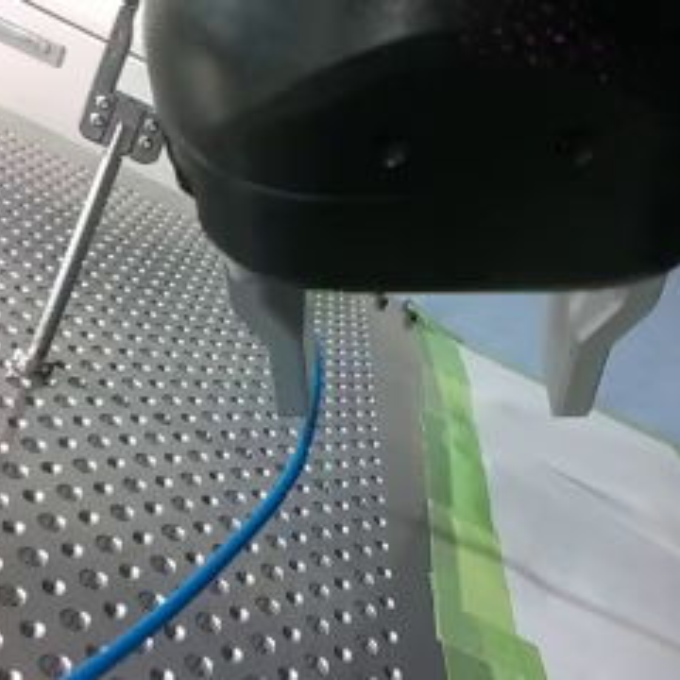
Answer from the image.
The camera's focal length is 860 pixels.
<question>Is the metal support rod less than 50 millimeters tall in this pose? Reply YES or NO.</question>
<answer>NO</answer>
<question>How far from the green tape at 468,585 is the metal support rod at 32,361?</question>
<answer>216 millimeters</answer>
